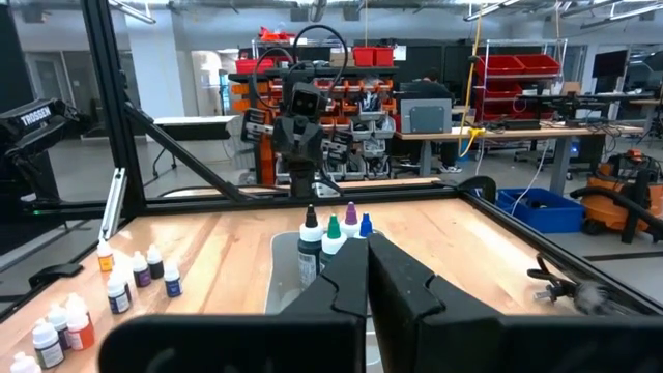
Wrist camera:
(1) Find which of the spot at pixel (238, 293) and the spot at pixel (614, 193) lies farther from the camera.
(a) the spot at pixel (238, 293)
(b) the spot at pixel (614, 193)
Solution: b
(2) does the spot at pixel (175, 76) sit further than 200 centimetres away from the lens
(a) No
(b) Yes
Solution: b
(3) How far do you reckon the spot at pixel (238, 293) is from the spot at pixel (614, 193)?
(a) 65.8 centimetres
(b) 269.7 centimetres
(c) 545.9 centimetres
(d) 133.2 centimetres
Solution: b
